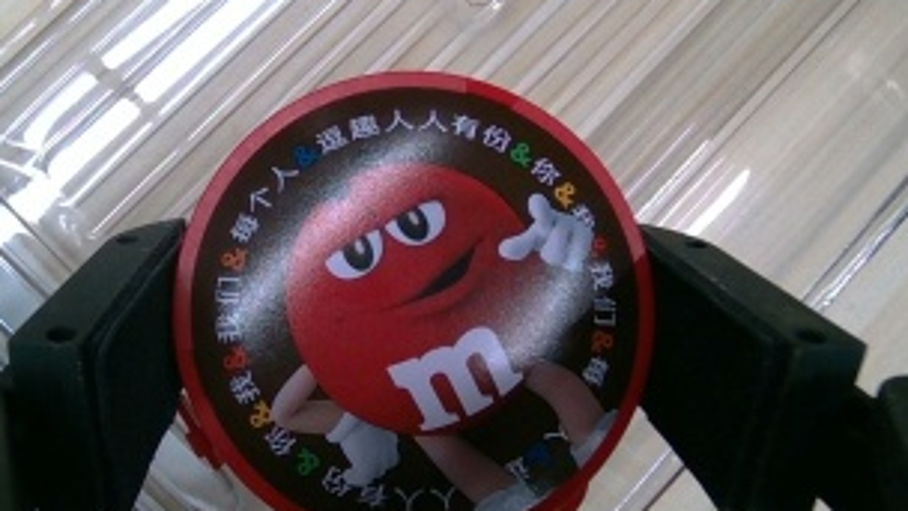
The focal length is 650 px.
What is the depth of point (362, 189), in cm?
7.9
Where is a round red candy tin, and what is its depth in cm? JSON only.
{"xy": [416, 282], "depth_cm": 7.8}
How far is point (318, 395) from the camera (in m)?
0.078
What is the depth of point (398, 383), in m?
0.077
